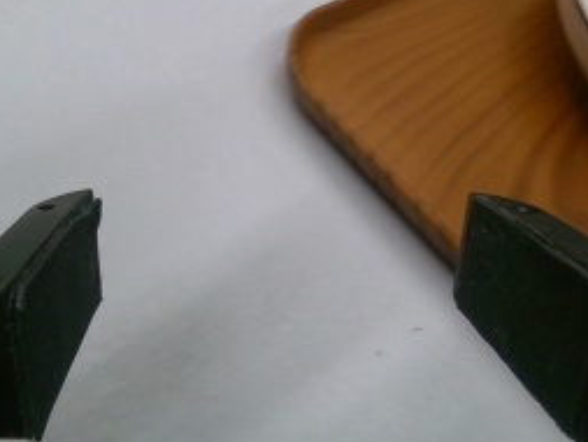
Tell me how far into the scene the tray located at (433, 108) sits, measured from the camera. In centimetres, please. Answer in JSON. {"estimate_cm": 20.1}
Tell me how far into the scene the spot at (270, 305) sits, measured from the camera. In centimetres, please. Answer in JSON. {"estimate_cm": 14.9}
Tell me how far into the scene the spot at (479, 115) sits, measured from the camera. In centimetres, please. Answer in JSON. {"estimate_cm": 20.5}
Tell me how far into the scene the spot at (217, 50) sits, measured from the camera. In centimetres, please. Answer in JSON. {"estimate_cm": 19.4}
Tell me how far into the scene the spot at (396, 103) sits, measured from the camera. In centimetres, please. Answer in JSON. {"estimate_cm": 19.7}
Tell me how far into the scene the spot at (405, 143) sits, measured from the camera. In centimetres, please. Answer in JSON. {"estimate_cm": 18.9}
